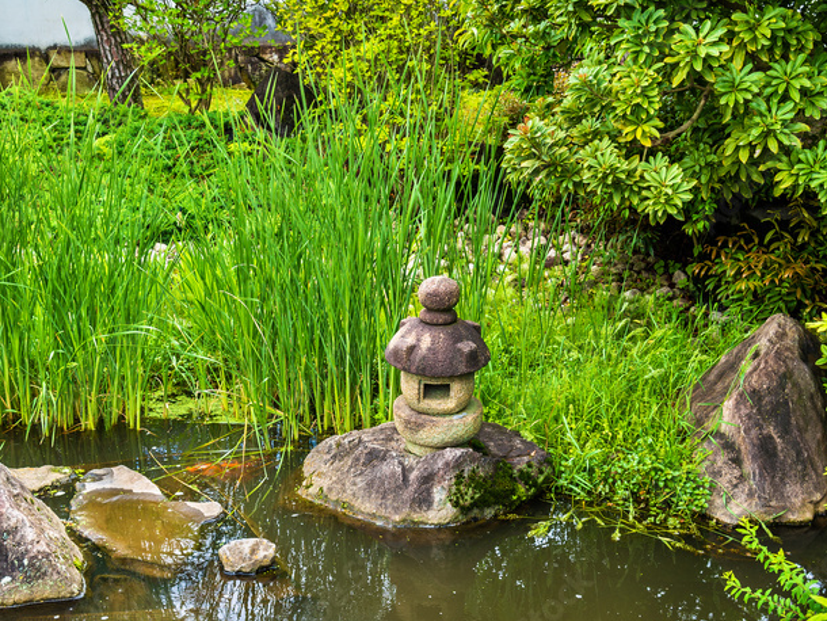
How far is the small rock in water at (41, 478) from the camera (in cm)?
396.5
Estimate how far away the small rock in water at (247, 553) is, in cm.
336.5
